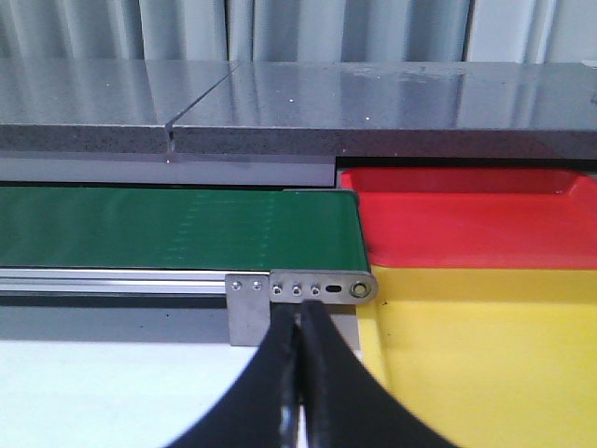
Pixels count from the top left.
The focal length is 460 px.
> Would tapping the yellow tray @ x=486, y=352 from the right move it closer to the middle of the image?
yes
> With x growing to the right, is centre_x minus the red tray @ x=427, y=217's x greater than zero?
no
